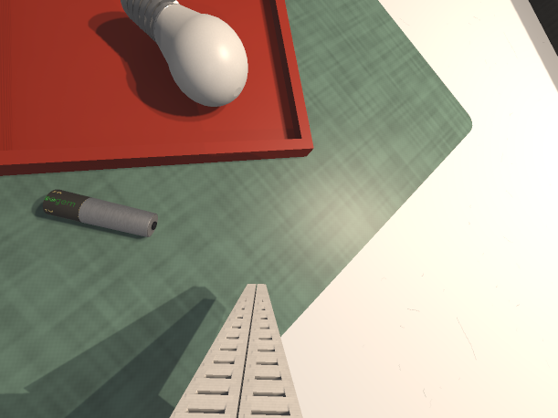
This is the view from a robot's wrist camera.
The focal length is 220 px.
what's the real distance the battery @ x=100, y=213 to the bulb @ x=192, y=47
97 millimeters.
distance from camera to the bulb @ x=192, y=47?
113 millimeters.
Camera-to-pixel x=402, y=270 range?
172 millimeters.
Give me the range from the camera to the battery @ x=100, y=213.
116 millimeters.
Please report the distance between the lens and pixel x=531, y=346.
190 millimeters.
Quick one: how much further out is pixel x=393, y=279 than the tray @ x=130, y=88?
26 millimeters.
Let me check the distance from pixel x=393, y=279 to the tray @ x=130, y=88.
225 millimeters.
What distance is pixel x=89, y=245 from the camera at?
125 millimeters.
